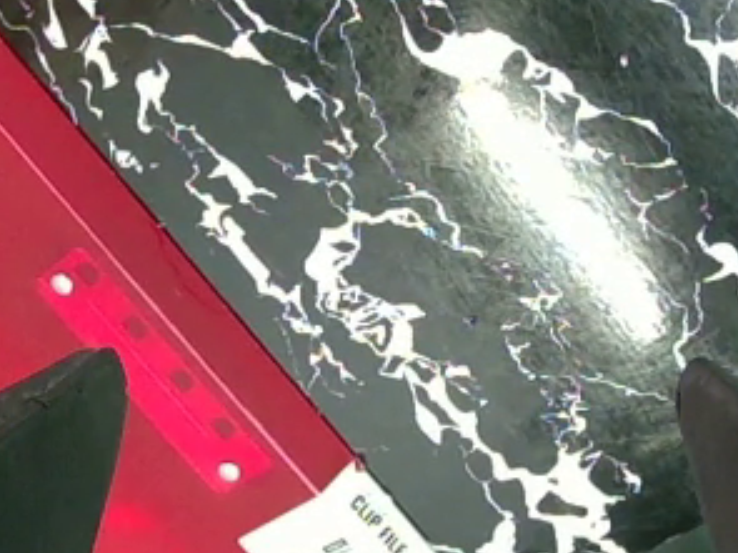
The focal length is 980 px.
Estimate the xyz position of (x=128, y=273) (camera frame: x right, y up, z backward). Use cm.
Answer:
(-7.8, 0.1, -32.4)

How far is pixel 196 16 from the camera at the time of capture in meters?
0.300

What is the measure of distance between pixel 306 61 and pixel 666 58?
10.7 centimetres

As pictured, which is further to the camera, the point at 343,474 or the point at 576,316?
the point at 343,474

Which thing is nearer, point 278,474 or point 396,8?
point 396,8

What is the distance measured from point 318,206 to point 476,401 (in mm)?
85

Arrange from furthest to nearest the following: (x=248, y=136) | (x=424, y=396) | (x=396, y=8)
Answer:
(x=424, y=396)
(x=248, y=136)
(x=396, y=8)

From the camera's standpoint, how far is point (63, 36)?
311 mm

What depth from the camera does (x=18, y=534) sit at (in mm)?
112

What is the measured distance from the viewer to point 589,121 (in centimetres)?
28.7

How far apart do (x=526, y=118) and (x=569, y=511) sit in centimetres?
14.0

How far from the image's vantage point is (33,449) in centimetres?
11.6

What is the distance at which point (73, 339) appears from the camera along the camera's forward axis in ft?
1.122

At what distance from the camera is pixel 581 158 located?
292 mm

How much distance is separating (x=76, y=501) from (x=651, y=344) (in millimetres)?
221

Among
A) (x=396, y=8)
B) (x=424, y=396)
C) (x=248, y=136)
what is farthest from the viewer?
(x=424, y=396)

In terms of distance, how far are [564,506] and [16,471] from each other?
0.850ft

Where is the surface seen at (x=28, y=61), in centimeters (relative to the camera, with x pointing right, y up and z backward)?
(-10.9, 6.9, -31.7)

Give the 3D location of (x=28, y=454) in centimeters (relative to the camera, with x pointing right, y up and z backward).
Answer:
(-3.9, -2.0, -11.4)

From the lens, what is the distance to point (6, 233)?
330 millimetres

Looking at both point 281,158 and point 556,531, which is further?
point 556,531

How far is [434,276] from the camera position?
1.038 ft

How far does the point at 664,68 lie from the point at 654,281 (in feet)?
0.219
